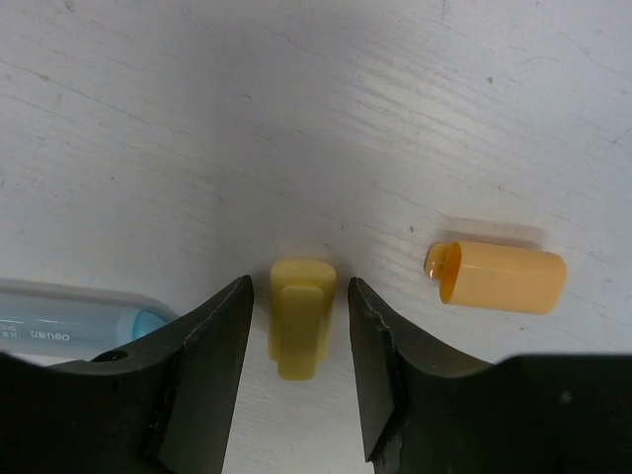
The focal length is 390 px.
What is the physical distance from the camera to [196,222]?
0.140 metres

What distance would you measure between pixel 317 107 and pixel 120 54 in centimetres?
6.3

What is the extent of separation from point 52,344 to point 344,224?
11.9cm

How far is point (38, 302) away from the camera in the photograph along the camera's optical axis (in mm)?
144

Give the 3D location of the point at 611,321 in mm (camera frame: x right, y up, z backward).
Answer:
(124, -33, -160)

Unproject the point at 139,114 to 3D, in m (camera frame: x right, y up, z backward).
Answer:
(-0.057, 0.042, -0.125)

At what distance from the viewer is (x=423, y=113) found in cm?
12.7

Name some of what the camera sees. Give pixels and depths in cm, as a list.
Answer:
- orange cap (499,277): 13.2 cm
- white worktop (395,118): 12.7 cm

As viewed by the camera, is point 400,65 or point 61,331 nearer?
point 400,65

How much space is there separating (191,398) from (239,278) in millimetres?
65

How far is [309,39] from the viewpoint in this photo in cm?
11.8

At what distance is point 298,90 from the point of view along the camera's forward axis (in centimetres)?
12.3

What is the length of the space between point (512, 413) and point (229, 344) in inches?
3.47

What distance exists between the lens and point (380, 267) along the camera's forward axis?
0.148 meters

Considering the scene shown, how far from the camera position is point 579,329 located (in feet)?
0.530

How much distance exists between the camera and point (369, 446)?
90 millimetres

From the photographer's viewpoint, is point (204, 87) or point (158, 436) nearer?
point (158, 436)

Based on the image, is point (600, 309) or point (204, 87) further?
point (600, 309)
